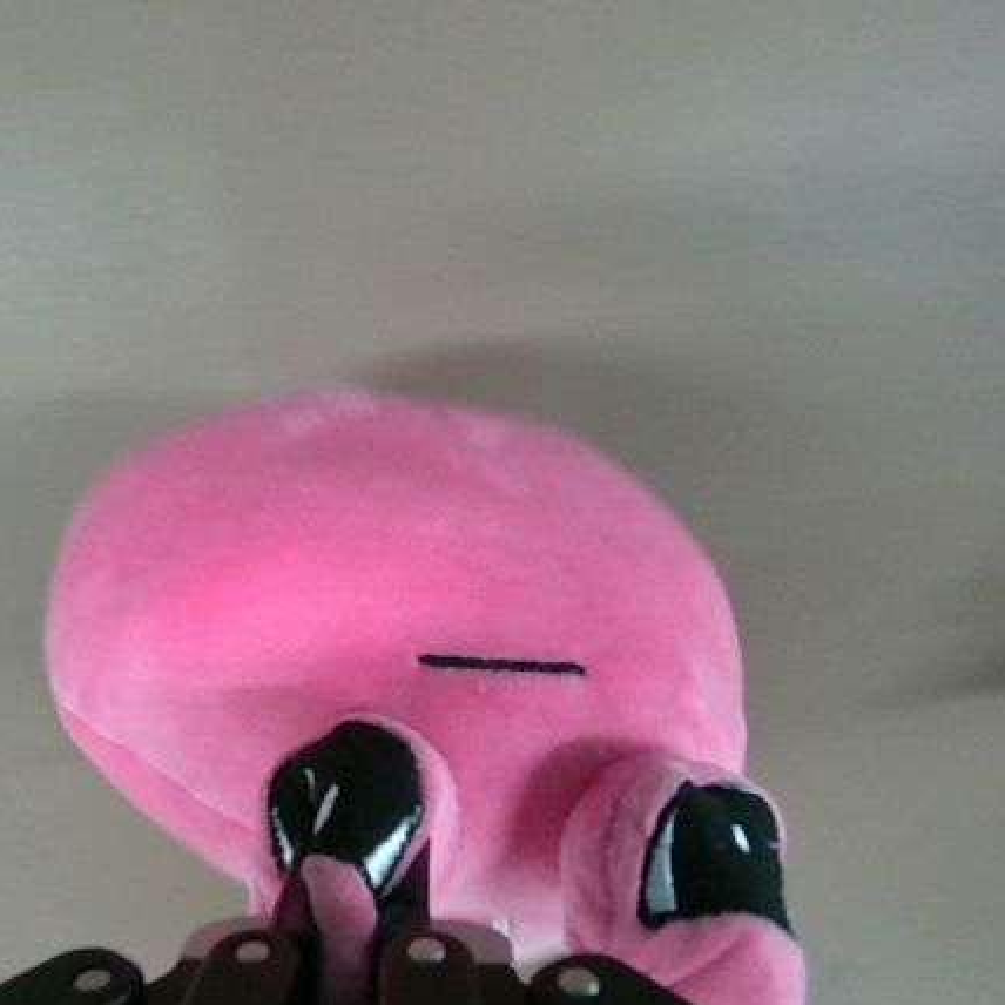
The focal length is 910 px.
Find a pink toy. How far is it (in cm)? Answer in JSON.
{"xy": [360, 623], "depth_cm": 24.4}
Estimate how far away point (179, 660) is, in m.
0.243
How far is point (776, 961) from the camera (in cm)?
16.6
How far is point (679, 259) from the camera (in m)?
0.374
